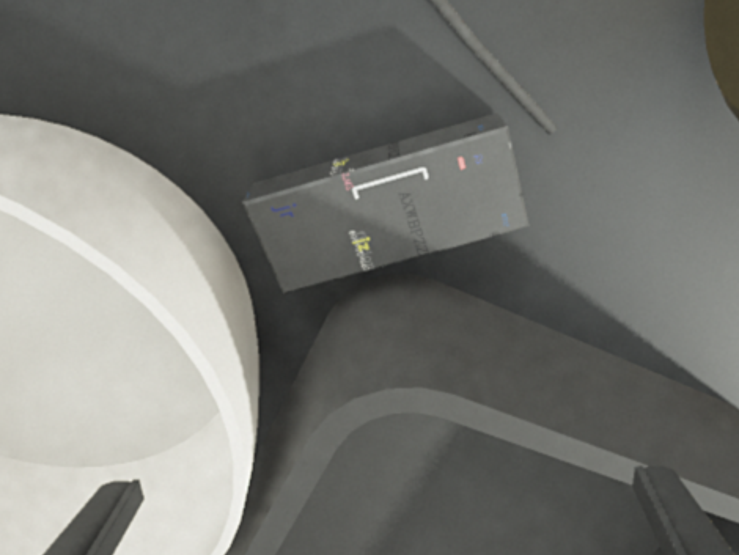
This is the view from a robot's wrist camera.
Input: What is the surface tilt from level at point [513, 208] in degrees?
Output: 1
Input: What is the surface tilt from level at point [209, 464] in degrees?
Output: 78
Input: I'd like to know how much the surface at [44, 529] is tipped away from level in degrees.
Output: 79
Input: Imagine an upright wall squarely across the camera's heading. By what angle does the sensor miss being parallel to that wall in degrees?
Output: 61
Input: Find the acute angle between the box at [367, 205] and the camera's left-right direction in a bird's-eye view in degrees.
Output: 18
